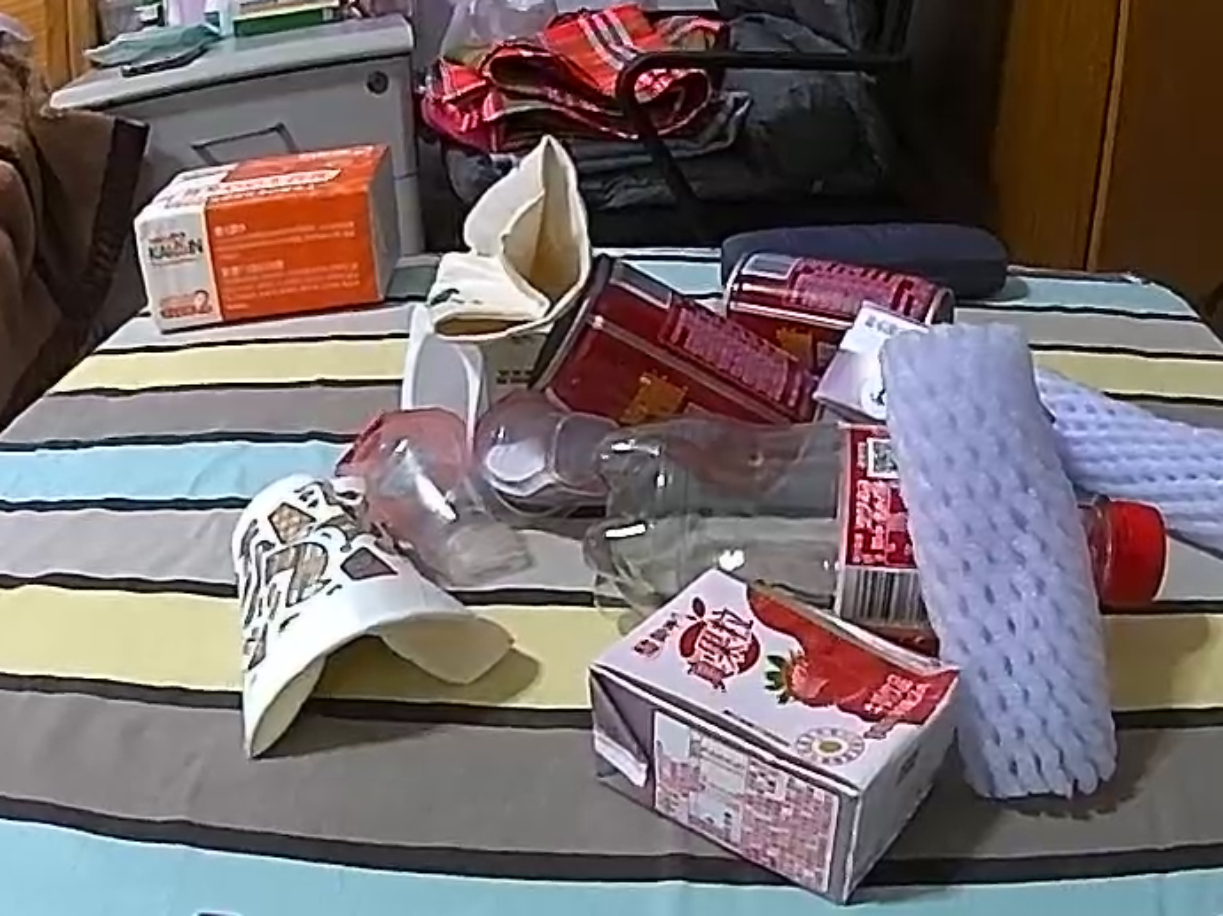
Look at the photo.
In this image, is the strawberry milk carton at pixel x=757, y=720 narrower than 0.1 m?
yep
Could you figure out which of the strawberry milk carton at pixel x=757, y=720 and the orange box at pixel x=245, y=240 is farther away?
orange box
